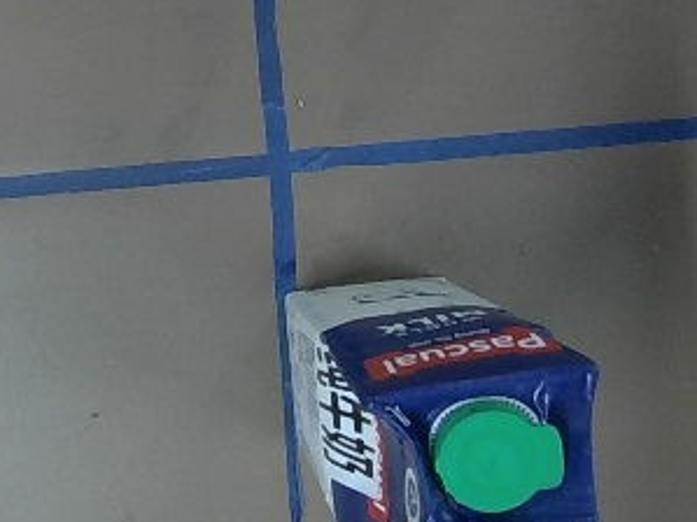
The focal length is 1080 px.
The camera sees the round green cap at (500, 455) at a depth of 31cm.
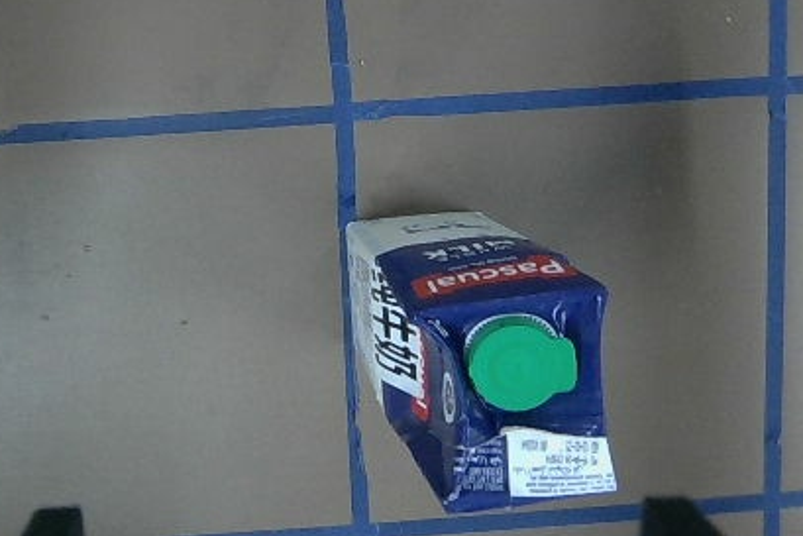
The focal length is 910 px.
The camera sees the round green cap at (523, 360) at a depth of 31cm.
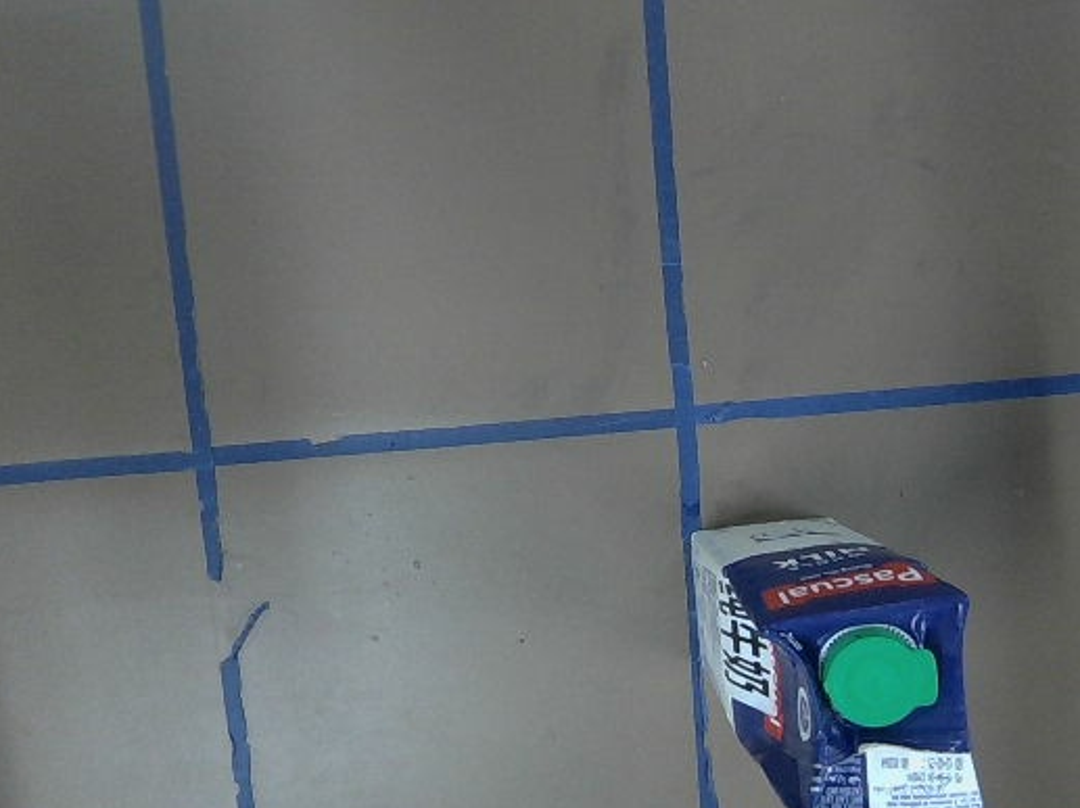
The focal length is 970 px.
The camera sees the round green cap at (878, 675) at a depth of 31cm.
